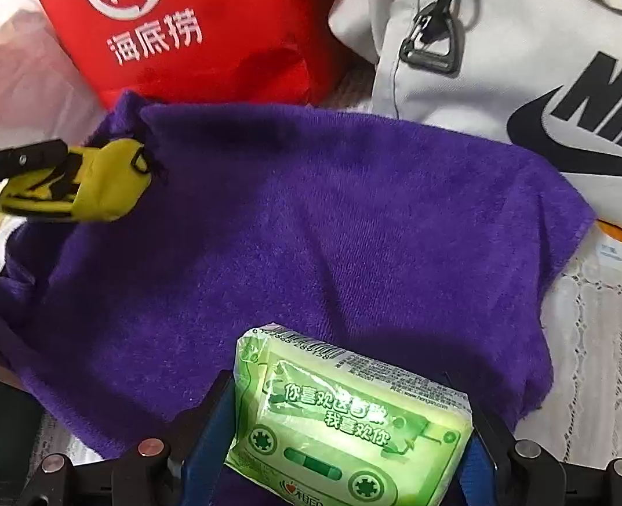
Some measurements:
depth reading for point (371,218): 0.186 metres.
distance from camera to point (441,139): 0.173 metres.
point (552,194) z-depth: 0.140 metres.
camera distance difference point (267,176) vs point (196,505): 0.157 metres.
dist point (218,46) to point (491,103): 0.178 metres.
Euclidean distance point (267,176) to point (371,218): 0.074 metres.
3D dist point (196,505) to point (441,139): 0.186 metres.
camera range to point (218,46): 0.212 metres.
